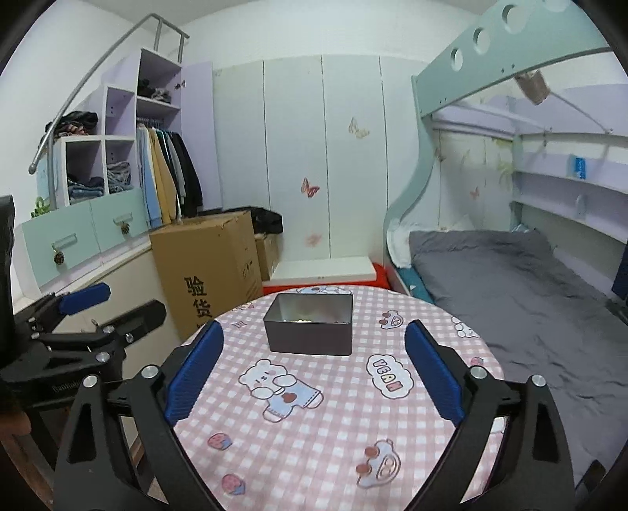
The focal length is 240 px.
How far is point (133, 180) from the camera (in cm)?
98.8
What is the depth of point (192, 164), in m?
1.361
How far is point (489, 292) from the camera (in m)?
0.814
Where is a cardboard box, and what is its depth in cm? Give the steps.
Position in the image: (267, 243)
Edges: (266, 234), (268, 279)
Size in pixels = sqrt((268 - 266)^2 + (279 - 234)^2) = 45 px
Actual size: about 26.4 cm
Depth = focal length * actual size / size in pixels = 240 * 26.4 / 45 = 140.8 cm
